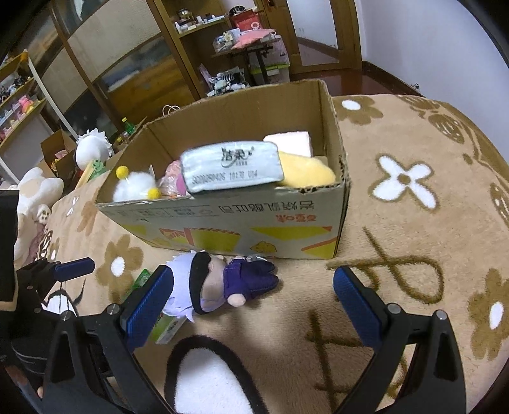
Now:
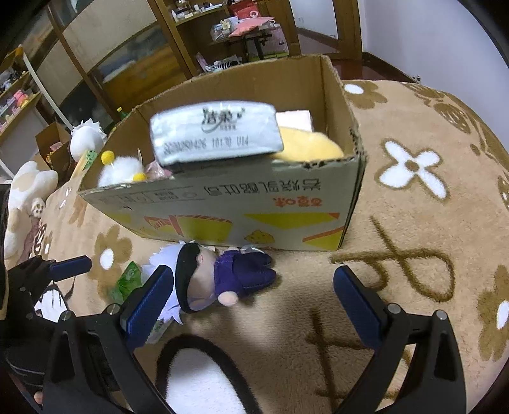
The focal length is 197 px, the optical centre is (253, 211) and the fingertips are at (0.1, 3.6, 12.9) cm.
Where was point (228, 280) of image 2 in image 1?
[236, 284]
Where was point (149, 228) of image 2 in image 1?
[162, 239]
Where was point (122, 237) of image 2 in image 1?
[133, 246]
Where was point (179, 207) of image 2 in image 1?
[194, 221]
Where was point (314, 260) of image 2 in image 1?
[311, 267]
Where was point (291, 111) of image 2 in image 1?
[292, 132]
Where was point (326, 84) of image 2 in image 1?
[323, 108]
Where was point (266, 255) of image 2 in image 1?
[269, 263]
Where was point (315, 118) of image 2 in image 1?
[313, 138]
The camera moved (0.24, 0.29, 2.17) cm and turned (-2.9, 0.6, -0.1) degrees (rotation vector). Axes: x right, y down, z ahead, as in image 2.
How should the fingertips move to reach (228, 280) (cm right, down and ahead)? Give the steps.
In image 1: (236, 284)
Lens distortion: small
With the camera's turn undone = (236, 284) rotated by (2.9, -0.6, 0.1) degrees = (234, 273)
Disparity in y = 273 − 280 = -7 px, too small to triangulate
Depth by eye ≈ 13.4 cm
Right of the camera ≈ -1.8 cm
Down from the camera ≈ 4.9 cm
Offset = (right, down, depth) − fingertips = (-1.8, 4.9, 13.4) − (0.1, 3.6, 12.9) = (-1.9, 1.3, 0.5) cm
Would closing now pinch that exact spot? maybe
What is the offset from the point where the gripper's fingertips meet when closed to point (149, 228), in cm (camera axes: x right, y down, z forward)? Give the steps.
In image 1: (162, 239)
Lens distortion: too large to triangulate
Depth by eye ≈ 17.8 cm
Right of the camera ≈ -10.6 cm
Down from the camera ≈ 1.7 cm
Offset = (right, down, depth) − fingertips = (-10.6, 1.7, 17.8) − (0.1, 3.6, 12.9) = (-10.7, -1.9, 4.9) cm
Would closing now pinch that exact spot? no
